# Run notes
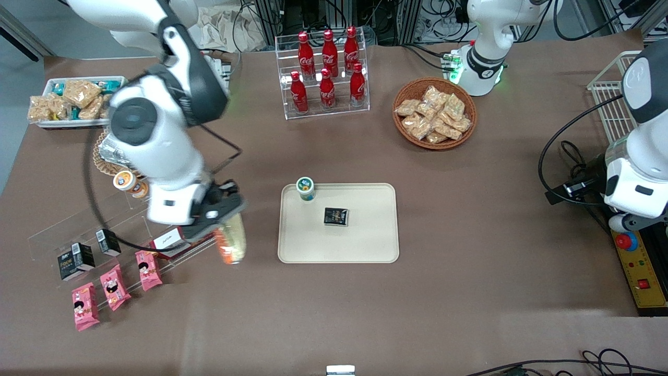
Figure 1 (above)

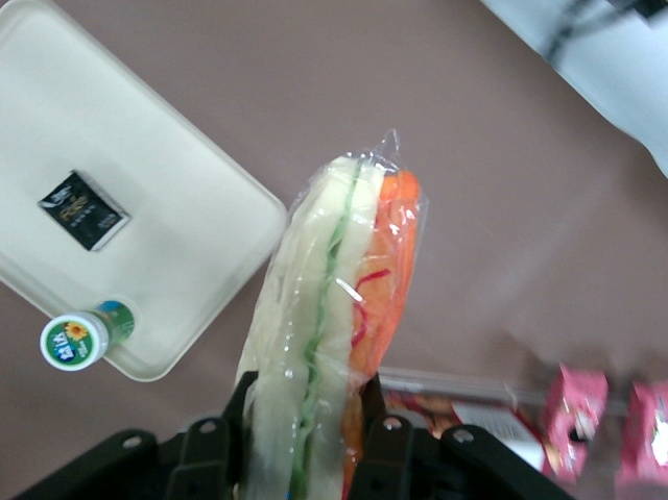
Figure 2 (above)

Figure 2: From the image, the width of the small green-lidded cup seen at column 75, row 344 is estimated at 51 mm.
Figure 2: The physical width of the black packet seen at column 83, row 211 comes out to 75 mm.
